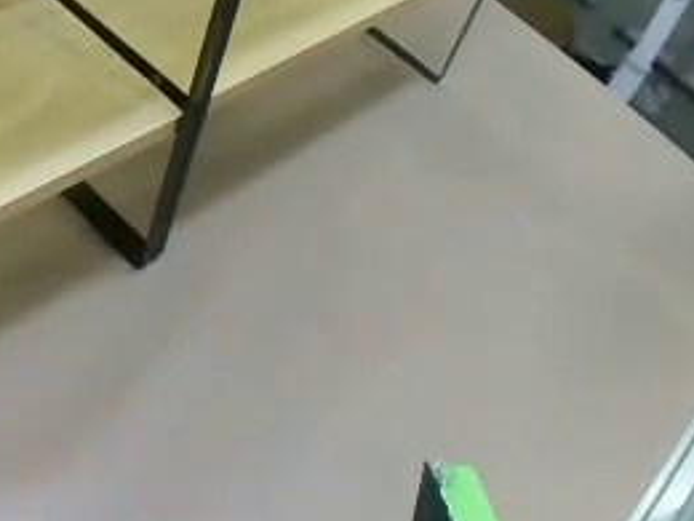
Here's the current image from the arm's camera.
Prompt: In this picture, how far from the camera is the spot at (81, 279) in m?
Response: I'd say 0.682 m.

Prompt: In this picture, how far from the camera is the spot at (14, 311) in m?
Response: I'd say 0.647 m.

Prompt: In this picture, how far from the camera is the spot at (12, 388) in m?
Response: I'd say 0.608 m.

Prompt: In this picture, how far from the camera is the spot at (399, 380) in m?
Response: I'd say 0.730 m.

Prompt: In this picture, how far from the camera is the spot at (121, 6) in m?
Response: I'd say 0.640 m.

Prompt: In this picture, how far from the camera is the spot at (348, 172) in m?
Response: I'd say 0.852 m.

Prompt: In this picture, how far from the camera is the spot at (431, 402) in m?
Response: It's 0.728 m away.

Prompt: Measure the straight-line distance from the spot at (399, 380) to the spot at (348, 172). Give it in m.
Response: Just about 0.210 m.

